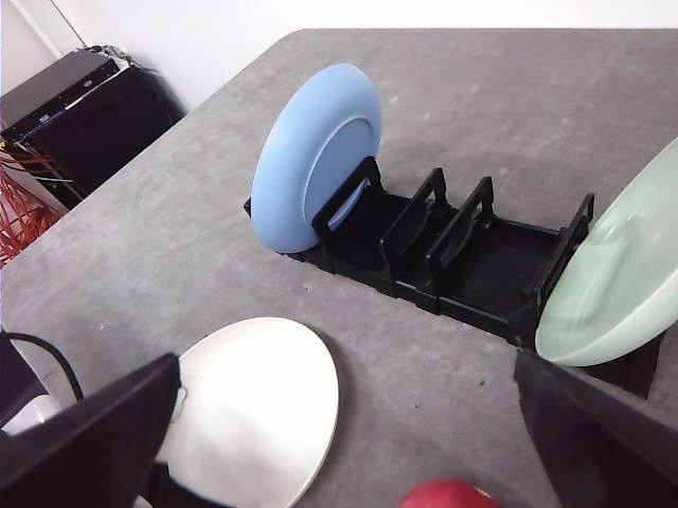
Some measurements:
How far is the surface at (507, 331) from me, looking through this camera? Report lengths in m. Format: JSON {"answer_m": 0.391}
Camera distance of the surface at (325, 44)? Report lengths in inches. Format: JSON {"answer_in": 36.7}
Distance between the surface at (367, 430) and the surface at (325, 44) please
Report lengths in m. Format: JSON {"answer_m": 0.772}
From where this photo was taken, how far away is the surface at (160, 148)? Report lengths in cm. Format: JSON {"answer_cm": 87.8}
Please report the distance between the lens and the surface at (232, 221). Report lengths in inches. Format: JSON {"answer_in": 25.6}
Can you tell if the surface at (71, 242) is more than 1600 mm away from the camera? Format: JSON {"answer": false}
